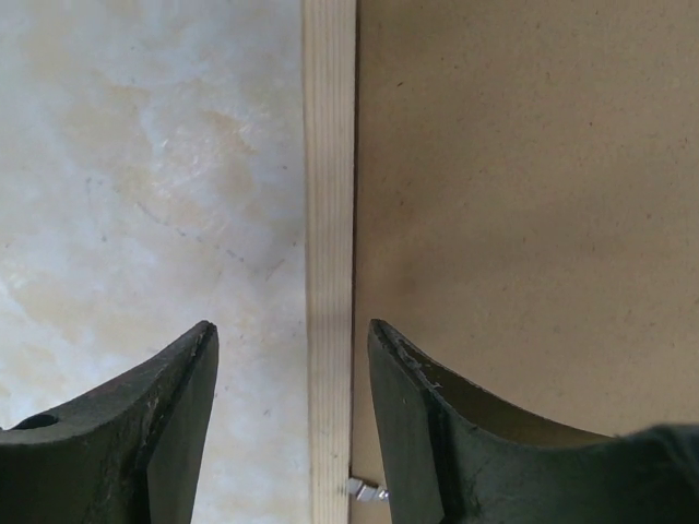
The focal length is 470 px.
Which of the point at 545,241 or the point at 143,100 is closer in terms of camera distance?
the point at 143,100

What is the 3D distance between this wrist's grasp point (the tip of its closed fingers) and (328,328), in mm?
33

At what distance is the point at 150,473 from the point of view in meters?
0.078

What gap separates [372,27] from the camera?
0.481 feet

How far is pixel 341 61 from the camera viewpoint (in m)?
0.149

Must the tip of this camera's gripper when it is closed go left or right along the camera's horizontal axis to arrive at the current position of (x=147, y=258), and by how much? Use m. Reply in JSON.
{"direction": "left", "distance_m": 0.056}

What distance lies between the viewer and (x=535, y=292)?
0.178m

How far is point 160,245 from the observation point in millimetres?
166

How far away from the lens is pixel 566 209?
168mm

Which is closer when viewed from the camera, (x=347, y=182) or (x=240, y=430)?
(x=347, y=182)

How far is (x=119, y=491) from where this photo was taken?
0.215 feet

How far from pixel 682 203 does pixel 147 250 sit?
0.186m

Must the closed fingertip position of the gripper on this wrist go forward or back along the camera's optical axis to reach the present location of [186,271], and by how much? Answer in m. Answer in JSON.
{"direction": "forward", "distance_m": 0.022}

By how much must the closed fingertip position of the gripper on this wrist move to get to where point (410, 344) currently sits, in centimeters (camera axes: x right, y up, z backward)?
(3.3, 0.0, 2.4)

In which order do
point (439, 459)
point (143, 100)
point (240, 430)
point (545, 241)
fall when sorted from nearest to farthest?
point (439, 459), point (143, 100), point (545, 241), point (240, 430)

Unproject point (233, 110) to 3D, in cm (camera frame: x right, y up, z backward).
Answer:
(-3.9, 5.0, -15.3)

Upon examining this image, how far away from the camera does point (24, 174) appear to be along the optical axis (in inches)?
6.13

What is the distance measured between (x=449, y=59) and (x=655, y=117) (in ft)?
0.226

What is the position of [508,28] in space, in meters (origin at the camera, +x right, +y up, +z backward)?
(0.048, 0.071, -0.149)

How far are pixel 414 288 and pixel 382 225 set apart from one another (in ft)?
0.088

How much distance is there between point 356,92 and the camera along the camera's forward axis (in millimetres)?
153

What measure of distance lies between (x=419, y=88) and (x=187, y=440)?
0.403 ft

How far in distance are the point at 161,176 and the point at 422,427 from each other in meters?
0.122

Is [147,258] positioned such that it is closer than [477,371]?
Yes

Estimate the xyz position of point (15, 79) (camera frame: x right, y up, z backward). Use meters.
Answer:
(-0.111, 0.061, -0.146)

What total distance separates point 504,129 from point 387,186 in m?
0.041

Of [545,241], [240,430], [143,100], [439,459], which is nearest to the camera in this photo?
[439,459]
